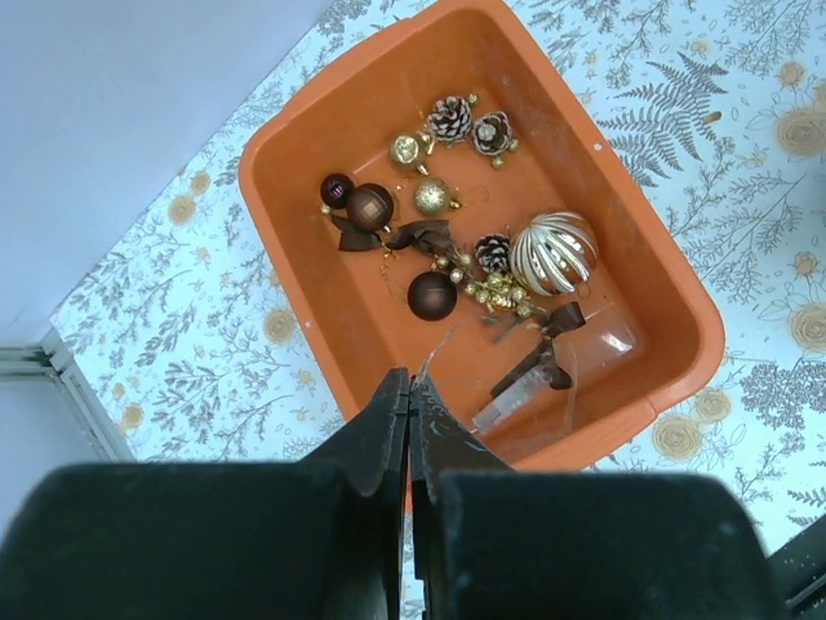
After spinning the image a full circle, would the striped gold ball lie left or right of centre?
right
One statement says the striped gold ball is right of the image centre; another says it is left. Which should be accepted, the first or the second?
the first
